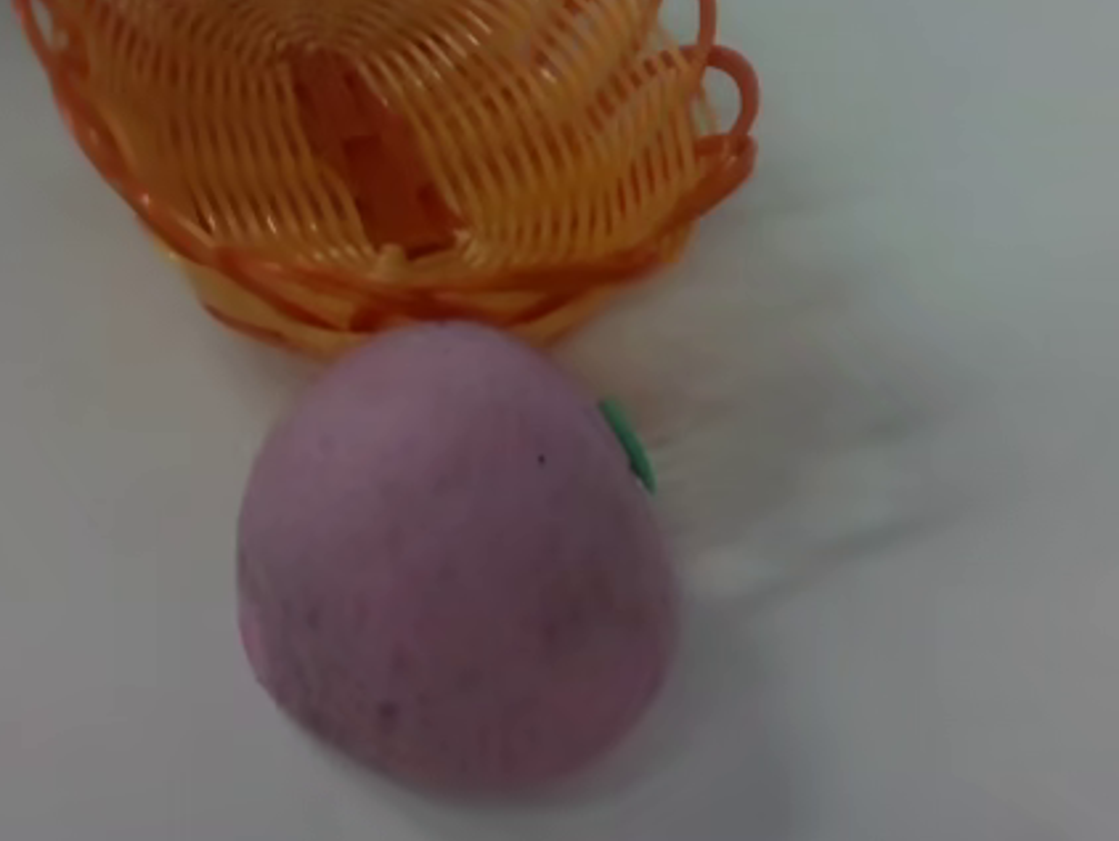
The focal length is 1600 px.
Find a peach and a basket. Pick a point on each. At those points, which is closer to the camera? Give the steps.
Peach: at (452, 592), depth ≈ 20.7 cm
Basket: at (380, 102), depth ≈ 33.1 cm
Comparison: 20.7 < 33.1
Closer to the camera: peach
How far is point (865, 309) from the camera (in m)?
0.30
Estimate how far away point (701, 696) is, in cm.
23.4
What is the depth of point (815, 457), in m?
0.27
